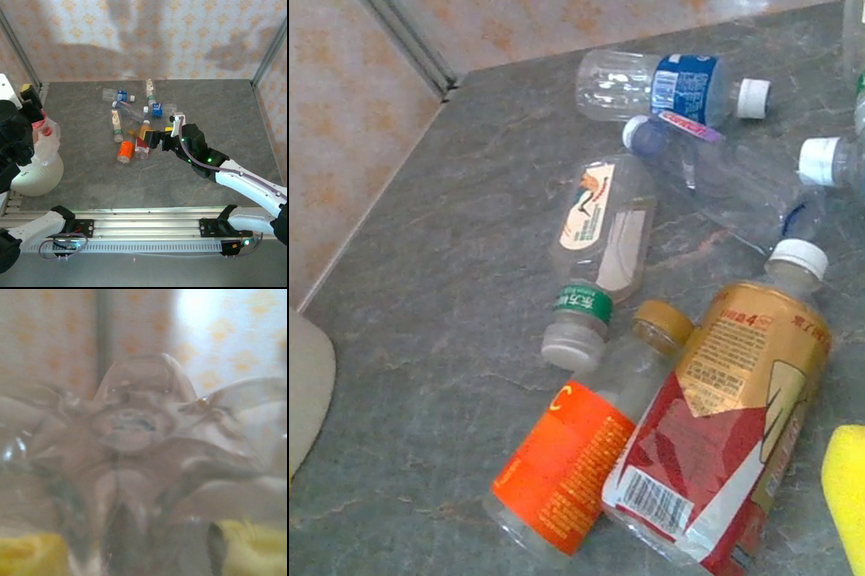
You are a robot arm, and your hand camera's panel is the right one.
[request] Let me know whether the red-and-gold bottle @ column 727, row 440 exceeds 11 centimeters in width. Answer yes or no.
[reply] no
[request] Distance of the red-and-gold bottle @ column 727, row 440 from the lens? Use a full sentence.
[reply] The distance between the lens and the red-and-gold bottle @ column 727, row 440 is 24.8 centimeters.
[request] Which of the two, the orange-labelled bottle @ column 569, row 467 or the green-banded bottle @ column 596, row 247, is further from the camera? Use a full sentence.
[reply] Of the orange-labelled bottle @ column 569, row 467 and the green-banded bottle @ column 596, row 247, the more distant from the viewpoint is the green-banded bottle.
